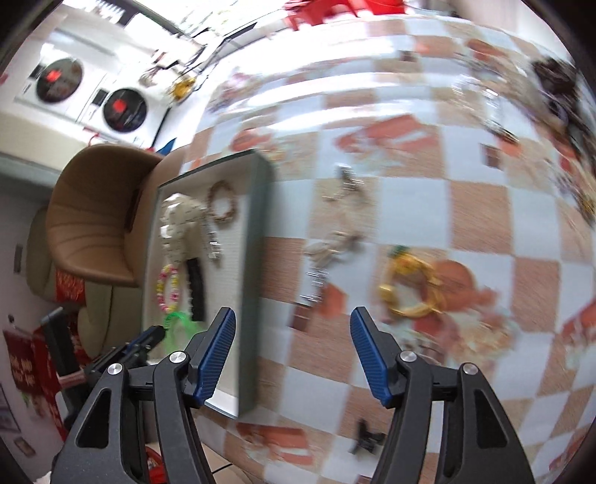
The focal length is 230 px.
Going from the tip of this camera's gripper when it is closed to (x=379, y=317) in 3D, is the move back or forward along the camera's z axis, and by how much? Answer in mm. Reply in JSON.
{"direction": "forward", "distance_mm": 46}

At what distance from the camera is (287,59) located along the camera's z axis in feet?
0.908

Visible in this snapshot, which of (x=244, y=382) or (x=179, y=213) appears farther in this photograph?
(x=179, y=213)

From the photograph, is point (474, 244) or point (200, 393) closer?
point (200, 393)

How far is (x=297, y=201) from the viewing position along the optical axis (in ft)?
0.759

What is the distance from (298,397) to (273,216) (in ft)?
0.625

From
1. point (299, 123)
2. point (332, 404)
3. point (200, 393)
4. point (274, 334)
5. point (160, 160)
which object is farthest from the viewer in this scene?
point (160, 160)

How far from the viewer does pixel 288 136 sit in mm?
252

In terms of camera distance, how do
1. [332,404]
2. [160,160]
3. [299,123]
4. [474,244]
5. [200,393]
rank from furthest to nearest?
[160,160] → [299,123] → [332,404] → [474,244] → [200,393]

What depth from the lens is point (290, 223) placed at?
23.1cm

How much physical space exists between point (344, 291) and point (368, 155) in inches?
5.24

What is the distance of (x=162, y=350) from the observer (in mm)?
303

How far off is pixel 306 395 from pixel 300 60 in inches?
17.67

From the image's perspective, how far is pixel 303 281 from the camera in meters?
0.214

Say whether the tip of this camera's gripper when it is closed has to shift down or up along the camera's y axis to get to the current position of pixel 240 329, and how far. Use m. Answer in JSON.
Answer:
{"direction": "down", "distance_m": 0.033}

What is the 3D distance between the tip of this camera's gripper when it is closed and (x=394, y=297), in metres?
0.092

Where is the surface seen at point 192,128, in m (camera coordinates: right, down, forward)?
(-0.756, -0.960, 1.436)

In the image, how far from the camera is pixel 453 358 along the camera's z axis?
0.453ft

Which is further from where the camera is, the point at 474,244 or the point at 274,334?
the point at 274,334

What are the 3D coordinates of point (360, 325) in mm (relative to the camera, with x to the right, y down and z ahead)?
(31, 33, 99)

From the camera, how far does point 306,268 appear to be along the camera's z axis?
21.4cm

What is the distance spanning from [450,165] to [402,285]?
120mm

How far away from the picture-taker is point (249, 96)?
30.4 centimetres

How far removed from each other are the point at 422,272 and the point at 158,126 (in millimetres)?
2497

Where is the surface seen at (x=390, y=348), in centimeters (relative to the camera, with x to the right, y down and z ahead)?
(3.9, 3.8, 8.0)

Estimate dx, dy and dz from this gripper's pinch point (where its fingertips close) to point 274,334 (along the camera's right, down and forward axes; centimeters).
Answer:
(-1.9, 4.4, 9.1)

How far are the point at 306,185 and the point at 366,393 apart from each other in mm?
210
